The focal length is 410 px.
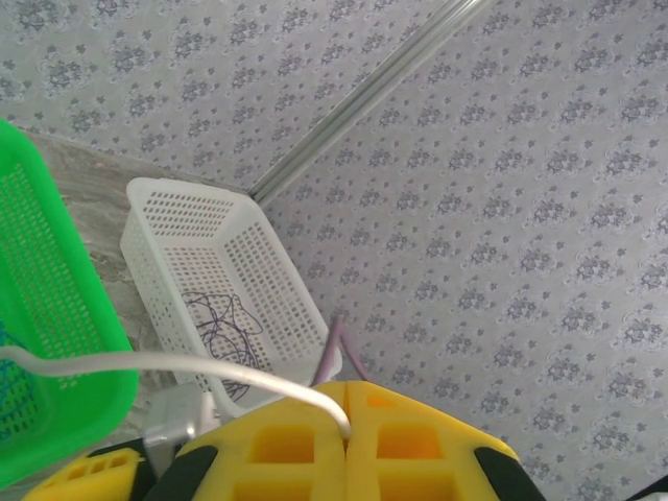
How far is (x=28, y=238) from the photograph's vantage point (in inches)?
16.92

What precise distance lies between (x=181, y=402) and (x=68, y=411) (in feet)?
0.882

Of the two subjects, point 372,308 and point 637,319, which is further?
point 372,308

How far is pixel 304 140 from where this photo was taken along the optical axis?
3.056 ft

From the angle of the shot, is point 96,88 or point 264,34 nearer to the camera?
point 96,88

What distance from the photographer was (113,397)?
36.9 cm

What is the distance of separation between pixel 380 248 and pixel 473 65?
0.397 m

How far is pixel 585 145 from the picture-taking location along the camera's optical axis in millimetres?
672

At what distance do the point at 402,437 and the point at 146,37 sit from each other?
2.179ft

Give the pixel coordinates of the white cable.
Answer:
(157,363)

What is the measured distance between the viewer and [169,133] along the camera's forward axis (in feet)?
2.413

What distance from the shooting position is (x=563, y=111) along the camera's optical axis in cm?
69.2

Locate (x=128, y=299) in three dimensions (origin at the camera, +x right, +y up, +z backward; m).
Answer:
(-0.283, -0.065, -0.548)

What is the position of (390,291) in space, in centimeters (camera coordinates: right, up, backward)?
(10.5, -8.2, -83.3)

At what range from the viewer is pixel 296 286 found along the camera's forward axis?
693 mm

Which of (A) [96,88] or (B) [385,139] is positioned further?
(B) [385,139]

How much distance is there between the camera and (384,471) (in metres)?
0.057

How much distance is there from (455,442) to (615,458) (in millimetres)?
749
